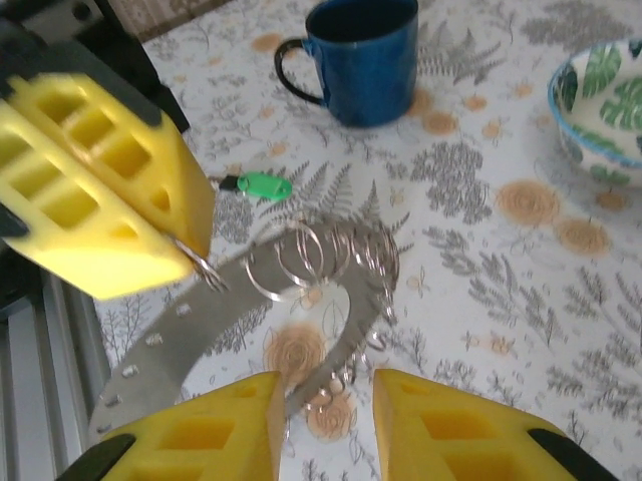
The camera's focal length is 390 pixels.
**Question:** When pixel columns are numbered from the left, which object has the smaller column index, the blue mug @ (361, 55) or the green-headed key @ (262, 185)?
**Answer:** the green-headed key

**Question:** If this photo were rotated 90 degrees clockwise, would the green-patterned bowl @ (602, 100) end up nearer the top or bottom?
**Answer:** bottom

**Question:** To get the green-patterned bowl @ (602, 100) out of the picture by the shortest sideways route, do I slide it left or right?
**Answer:** right

**Question:** A tight bounding box around the green-headed key @ (262, 185) must grow to also include the blue mug @ (361, 55). Which side edge has to be pushed outward, the left or right one?
**Answer:** right

